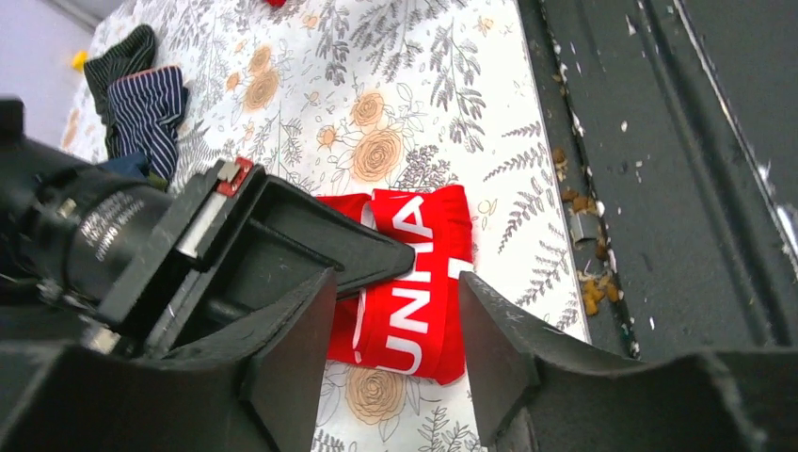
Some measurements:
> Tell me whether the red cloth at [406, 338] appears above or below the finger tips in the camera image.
below
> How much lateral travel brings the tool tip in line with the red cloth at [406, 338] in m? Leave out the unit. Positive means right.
0.005
